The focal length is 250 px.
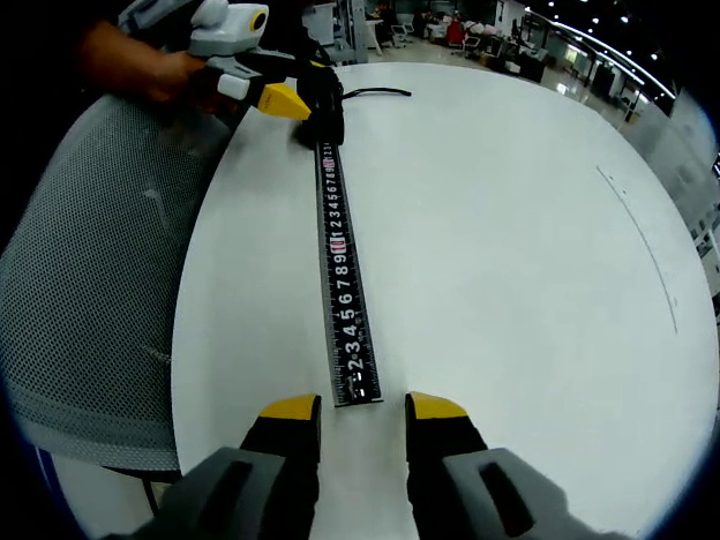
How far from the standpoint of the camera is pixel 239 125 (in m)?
0.32

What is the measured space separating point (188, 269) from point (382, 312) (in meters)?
0.18

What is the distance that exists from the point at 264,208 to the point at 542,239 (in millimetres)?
255

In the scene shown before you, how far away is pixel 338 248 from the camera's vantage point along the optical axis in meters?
0.17

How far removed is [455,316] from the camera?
14.9 cm

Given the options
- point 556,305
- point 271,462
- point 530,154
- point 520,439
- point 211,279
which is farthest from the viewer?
point 530,154

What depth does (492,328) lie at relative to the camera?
0.468 ft

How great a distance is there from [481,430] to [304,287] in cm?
15.3

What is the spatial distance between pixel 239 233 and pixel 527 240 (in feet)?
0.83

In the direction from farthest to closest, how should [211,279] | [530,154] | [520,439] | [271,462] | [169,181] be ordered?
1. [530,154]
2. [169,181]
3. [211,279]
4. [520,439]
5. [271,462]

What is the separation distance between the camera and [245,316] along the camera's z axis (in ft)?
0.53

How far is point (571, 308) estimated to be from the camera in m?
0.14

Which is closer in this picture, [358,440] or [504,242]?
[358,440]

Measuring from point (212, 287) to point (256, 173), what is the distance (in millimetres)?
136

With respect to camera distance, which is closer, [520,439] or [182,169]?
[520,439]

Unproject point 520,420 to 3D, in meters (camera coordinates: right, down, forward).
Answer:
(0.105, 0.097, 0.110)

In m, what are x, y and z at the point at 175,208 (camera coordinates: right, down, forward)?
(-0.207, -0.072, 0.211)

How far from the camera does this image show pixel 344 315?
0.460 ft

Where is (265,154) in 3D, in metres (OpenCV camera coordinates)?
(-0.113, -0.141, 0.256)

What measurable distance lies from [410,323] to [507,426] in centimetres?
9.8

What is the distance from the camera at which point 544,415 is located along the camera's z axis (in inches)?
4.25

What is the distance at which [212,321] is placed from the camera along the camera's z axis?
0.525 ft

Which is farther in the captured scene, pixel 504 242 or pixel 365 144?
pixel 365 144
